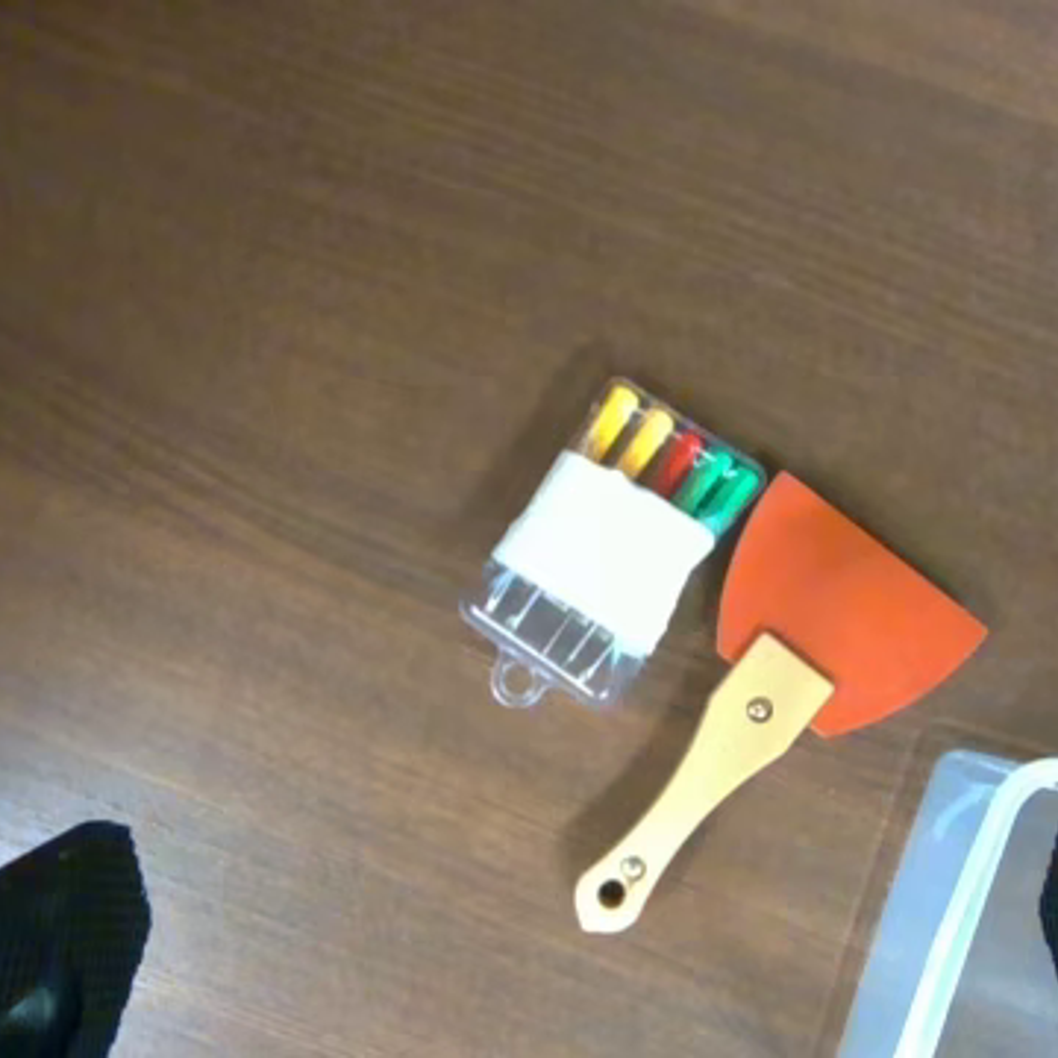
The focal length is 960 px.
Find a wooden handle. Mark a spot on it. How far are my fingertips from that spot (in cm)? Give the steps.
Where the fingertips would meet: at (593, 869), depth ≈ 9.5 cm
Wooden handle: at (771, 692), depth ≈ 35.9 cm
Forward = object depth - fingertip depth = 35.9 - 9.5 = 26.4 cm
Right of the fingertips ≈ 6.4 cm
Down from the fingertips ≈ 2.6 cm
Total distance = √(forward² + right² + down²) = √(26.4² + 6.4² + 2.6²) = 27.3 cm
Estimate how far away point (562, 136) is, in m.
0.397
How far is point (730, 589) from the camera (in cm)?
36.5
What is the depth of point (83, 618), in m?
0.391
